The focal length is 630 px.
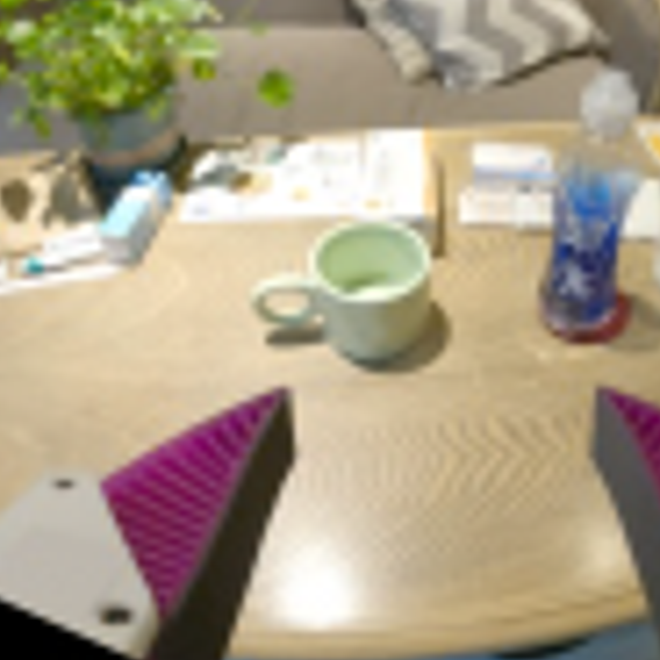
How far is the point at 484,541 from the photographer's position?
42.4cm

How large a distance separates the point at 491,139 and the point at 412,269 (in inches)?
12.19

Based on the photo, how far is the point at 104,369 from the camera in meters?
0.57

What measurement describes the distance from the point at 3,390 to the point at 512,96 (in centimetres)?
112.1

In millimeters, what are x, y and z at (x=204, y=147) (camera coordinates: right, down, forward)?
(-173, -234, 803)

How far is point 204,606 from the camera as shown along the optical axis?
0.09 m

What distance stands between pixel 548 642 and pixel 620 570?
0.07 m

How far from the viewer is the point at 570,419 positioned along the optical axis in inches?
18.90

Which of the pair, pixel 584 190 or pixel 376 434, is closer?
pixel 584 190

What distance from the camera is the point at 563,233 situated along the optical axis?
1.517 ft

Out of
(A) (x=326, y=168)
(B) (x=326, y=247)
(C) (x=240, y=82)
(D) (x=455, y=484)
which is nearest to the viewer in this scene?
(D) (x=455, y=484)

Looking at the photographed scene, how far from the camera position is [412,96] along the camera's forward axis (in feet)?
4.09

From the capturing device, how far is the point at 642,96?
116.5 centimetres

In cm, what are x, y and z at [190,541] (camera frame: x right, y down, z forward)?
(-2.5, 3.7, 10.1)

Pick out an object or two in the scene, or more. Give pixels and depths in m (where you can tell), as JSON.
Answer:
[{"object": "clear water bottle", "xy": [591, 211]}, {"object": "pale green cup", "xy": [369, 276], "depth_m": 0.584}, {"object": "potted green plant", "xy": [96, 53], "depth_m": 0.612}, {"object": "round wooden table", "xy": [75, 426], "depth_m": 0.523}]

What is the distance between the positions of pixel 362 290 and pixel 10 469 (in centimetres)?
37.4

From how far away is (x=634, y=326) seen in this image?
20.96 inches

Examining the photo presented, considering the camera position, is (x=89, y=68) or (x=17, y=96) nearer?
(x=89, y=68)
